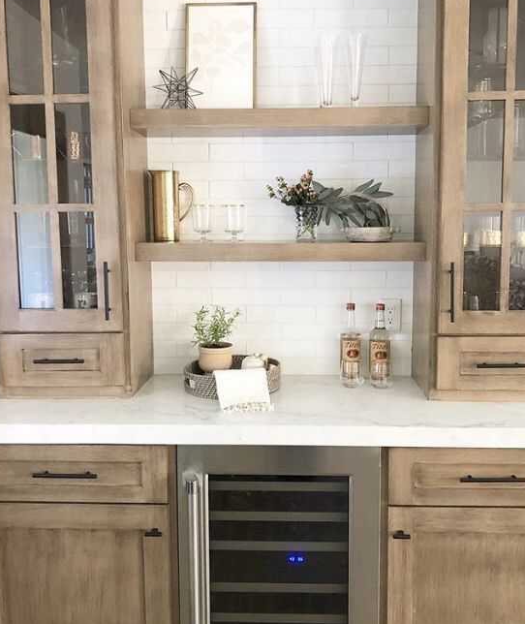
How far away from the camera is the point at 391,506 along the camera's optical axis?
1.91 metres

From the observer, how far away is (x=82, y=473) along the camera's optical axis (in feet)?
6.41

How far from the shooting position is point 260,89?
237 centimetres

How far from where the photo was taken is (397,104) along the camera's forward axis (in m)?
2.35

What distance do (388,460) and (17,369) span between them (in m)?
1.34

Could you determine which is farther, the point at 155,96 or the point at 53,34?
the point at 155,96

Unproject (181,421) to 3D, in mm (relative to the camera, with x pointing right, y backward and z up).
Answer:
(-261, -1953, -352)

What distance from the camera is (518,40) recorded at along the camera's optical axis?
76.6 inches

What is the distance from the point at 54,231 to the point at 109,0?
2.63ft

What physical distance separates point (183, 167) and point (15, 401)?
1105 millimetres

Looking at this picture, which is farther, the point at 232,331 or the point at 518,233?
the point at 232,331

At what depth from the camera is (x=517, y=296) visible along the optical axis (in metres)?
2.06

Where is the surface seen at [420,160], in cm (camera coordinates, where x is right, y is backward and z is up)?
(61, -226, 58)

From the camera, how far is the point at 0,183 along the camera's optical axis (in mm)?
2088

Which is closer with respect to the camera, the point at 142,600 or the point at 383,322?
the point at 142,600

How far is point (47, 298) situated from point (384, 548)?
1425 millimetres

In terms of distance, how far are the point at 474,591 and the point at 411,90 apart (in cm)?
182

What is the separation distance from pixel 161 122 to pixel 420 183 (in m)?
1.00

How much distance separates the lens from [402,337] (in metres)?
2.48

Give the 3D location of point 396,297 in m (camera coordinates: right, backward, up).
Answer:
(0.55, -2.46, 0.06)

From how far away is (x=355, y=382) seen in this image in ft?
7.65
